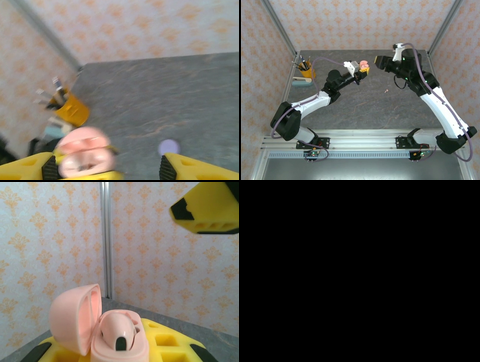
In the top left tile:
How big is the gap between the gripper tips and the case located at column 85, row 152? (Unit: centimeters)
9.7

